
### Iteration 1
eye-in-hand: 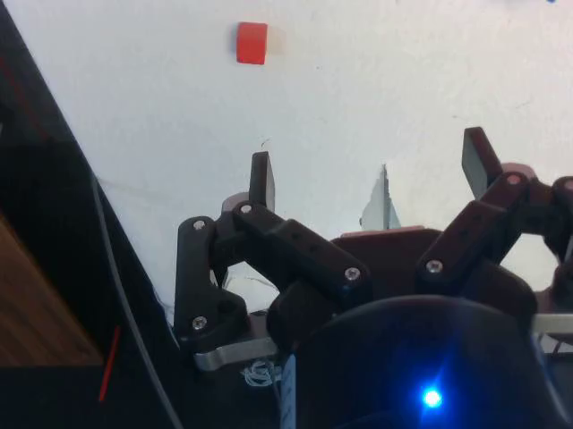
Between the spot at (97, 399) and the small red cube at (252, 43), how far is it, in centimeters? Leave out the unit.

96.6

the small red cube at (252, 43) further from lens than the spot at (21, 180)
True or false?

False


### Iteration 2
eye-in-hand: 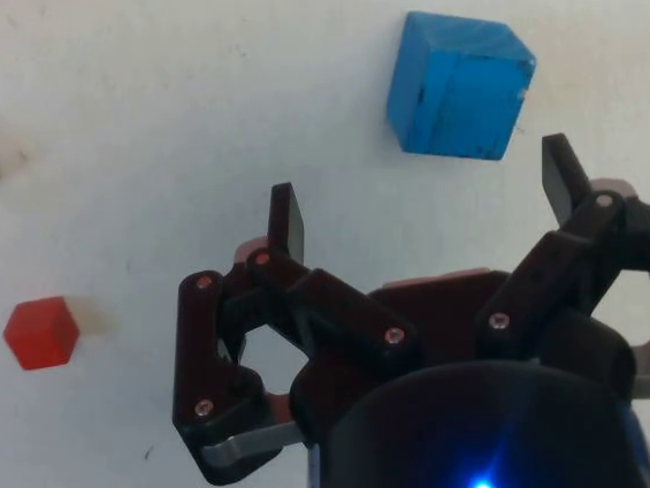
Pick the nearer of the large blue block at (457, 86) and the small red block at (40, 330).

large blue block

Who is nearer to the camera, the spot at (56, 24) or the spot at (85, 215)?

spot at (56, 24)

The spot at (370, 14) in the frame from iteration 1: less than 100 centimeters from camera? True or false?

True

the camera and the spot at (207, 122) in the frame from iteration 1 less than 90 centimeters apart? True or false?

True

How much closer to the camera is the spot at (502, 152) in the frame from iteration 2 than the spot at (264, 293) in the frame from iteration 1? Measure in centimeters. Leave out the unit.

57.4

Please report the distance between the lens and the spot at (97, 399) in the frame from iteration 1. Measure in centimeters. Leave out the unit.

121.5

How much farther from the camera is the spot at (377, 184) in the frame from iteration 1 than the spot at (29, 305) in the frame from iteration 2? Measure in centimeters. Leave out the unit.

30.3

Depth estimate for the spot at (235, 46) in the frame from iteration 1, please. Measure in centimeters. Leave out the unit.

57.0

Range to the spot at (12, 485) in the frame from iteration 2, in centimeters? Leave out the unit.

51.1

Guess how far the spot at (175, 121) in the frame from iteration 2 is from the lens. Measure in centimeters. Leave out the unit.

35.5

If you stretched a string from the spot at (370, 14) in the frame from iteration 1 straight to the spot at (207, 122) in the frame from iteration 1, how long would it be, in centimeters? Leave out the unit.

22.2

